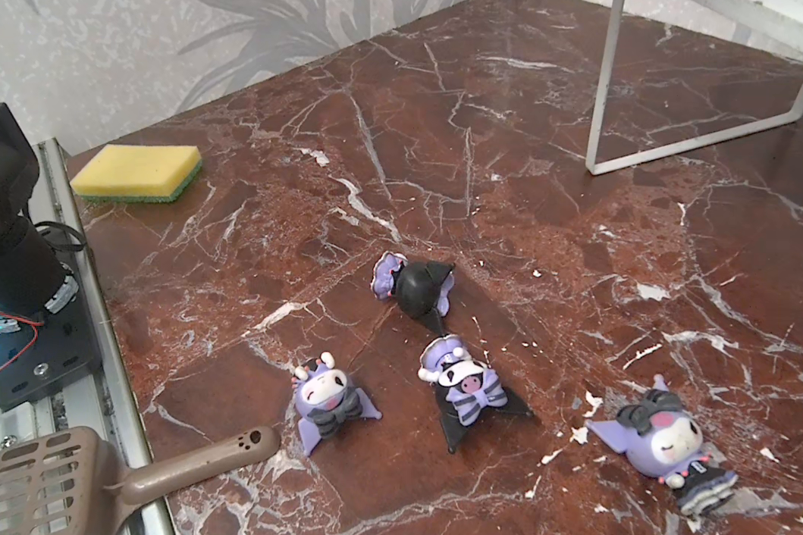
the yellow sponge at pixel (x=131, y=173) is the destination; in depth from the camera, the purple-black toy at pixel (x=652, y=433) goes farther
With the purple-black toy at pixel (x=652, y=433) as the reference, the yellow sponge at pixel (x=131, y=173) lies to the left in the picture.
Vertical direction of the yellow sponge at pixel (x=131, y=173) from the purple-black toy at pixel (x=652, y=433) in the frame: up
